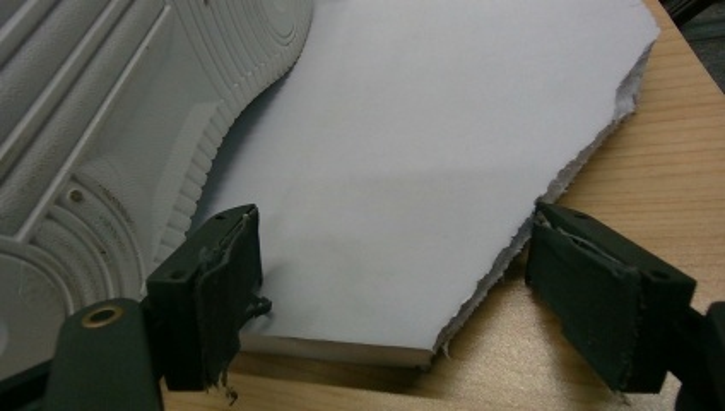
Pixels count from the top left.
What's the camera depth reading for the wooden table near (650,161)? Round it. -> Roughly 12 centimetres.
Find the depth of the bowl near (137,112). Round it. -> This photo doesn't show any bowl.
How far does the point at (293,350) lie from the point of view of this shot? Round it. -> About 11 centimetres from the camera.
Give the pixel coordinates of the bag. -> This photo doesn't show any bag.
